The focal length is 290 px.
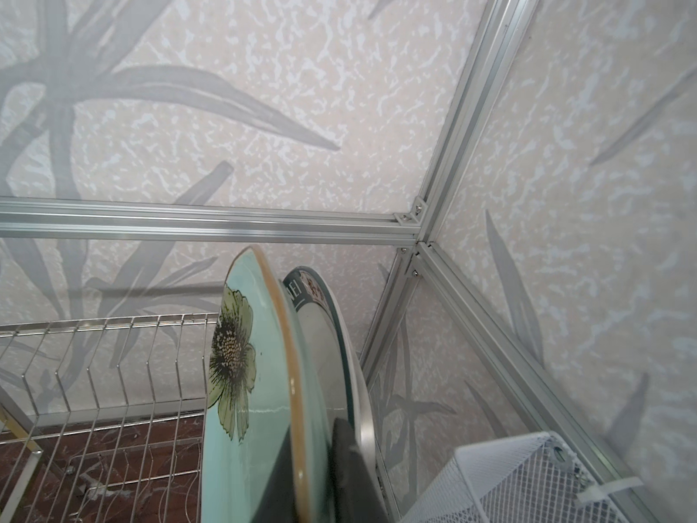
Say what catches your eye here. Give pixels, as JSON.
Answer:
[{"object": "dark-banded plate", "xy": [316, 326]}, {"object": "mint flower plate", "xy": [252, 408]}]

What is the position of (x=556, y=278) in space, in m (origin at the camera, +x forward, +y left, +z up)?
(0.290, -0.185, -0.014)

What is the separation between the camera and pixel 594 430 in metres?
0.258

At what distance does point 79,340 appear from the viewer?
1.369 feet

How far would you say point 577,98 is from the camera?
0.274m

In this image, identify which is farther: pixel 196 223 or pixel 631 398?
pixel 196 223

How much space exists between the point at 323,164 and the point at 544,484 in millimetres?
365

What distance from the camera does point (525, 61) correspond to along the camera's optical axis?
315mm

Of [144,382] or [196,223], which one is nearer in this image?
[196,223]

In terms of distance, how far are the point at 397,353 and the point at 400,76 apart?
0.409 meters

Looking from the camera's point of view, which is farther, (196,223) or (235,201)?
(235,201)

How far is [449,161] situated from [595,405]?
26.0 centimetres

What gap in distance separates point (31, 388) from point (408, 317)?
0.650 m

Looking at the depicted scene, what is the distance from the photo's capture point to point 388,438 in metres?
0.579

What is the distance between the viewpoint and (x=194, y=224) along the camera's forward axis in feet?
1.090

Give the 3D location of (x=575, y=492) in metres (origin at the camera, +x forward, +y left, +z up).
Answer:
(0.244, -0.170, -0.164)

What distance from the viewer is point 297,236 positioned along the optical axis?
0.379 metres

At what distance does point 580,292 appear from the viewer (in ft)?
0.891
